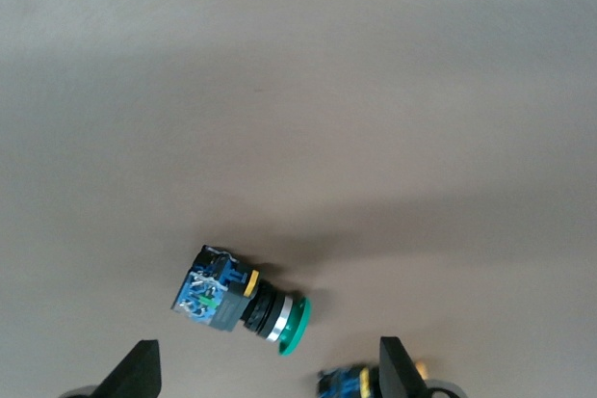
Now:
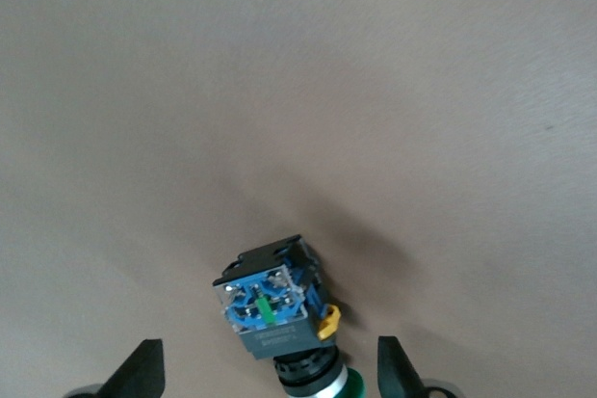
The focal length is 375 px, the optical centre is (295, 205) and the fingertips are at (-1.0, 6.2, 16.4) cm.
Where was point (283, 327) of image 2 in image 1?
[222, 304]
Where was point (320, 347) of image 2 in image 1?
[252, 300]
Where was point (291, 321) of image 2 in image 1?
[223, 297]
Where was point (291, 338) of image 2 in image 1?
[232, 307]
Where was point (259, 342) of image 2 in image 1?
[220, 321]
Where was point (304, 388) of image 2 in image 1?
[266, 327]
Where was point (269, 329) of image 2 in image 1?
[218, 310]
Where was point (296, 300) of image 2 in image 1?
[215, 285]
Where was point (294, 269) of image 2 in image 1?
[206, 268]
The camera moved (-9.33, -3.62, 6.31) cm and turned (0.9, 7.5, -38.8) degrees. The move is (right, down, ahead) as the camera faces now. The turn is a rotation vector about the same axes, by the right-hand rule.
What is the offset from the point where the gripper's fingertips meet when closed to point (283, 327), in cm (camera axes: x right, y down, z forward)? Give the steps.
Match in image 1: (222, 304)
Lens distortion: small
Corrected for the turn = (222, 304) rotated by (-0.9, -7.5, 38.8) degrees = (122, 227)
Shift in x = 122 - 283 = -161 px
Pixels from centre = 122 - 295 = -173 px
Depth = (focal length * move right - pixels from centre * move ahead) / shift = (375 * (-9.33) - (-173) * 6.31) / (-161) = (-3498.75 - (-1091.63)) / (-161) = -2407.12 / (-161) = 15.0 cm
Right of the camera = (x - centre x) * depth / focal length = (283 - 295) * 15.0 / 375 = -0.5 cm
Down from the camera = (y - centre y) * depth / focal length = (327 - 205) * 15.0 / 375 = 4.9 cm
Offset = (right, down, depth) - fingertips = (-0.5, 4.9, 15.0) - (-1.0, 6.2, 16.4) = (0.5, -1.3, -1.4) cm
Between the fingers? maybe
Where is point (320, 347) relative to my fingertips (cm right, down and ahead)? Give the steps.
Match in image 1: (252, 300)
Lens distortion: small
Corrected for the turn = (252, 300) rotated by (-0.9, -7.5, 38.8) degrees = (150, 243)
Shift in x = 150 - 320 = -170 px
Pixels from centre = 150 - 295 = -145 px
Depth = (focal length * move right - pixels from centre * move ahead) / shift = (375 * (-9.33) - (-145) * 6.31) / (-170) = (-3498.75 - (-914.95)) / (-170) = -2583.8 / (-170) = 15.2 cm
Right of the camera = (x - centre x) * depth / focal length = (320 - 295) * 15.2 / 375 = 1.0 cm
Down from the camera = (y - centre y) * depth / focal length = (347 - 205) * 15.2 / 375 = 5.8 cm
Offset = (right, down, depth) - fingertips = (1.0, 5.8, 15.2) - (-1.0, 6.2, 16.4) = (2.0, -0.4, -1.2) cm
Between the fingers? maybe
